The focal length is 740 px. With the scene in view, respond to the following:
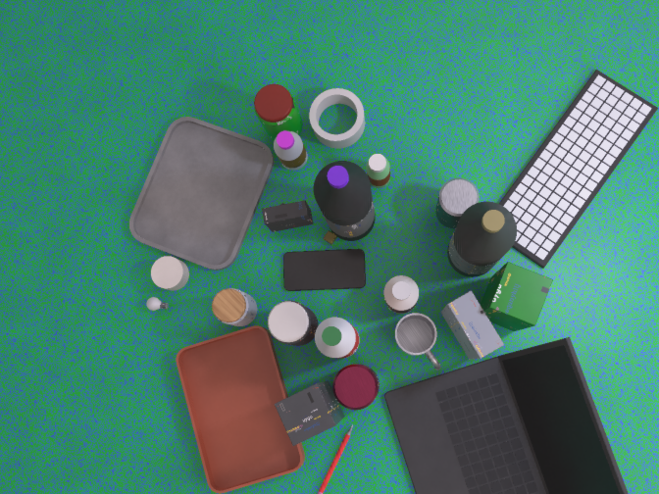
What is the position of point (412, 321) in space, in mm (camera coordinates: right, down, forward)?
(148, 134, 1325)

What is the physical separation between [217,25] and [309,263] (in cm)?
50.6

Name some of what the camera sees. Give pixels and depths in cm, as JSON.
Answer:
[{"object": "bottle", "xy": [401, 294], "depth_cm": 120.9}, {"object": "can", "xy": [356, 386], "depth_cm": 121.3}, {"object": "jar", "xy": [234, 307], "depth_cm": 125.5}]

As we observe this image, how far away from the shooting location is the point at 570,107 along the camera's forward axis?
1.349 meters

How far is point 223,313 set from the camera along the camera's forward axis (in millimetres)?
1256

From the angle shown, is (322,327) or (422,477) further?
(422,477)

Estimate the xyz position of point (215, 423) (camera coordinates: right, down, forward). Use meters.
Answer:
(-0.204, 0.317, 1.331)

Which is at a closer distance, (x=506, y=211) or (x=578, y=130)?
(x=506, y=211)

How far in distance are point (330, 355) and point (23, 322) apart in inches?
24.16

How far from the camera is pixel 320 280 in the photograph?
1.348m

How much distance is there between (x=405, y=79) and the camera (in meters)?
1.400

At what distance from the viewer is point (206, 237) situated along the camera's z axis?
54.53 inches

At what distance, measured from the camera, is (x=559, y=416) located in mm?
1174

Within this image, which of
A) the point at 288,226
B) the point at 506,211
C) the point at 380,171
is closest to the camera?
the point at 506,211

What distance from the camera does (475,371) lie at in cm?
129.4

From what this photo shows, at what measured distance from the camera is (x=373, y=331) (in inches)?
52.49

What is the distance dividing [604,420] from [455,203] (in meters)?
0.456

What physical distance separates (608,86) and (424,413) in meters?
0.674
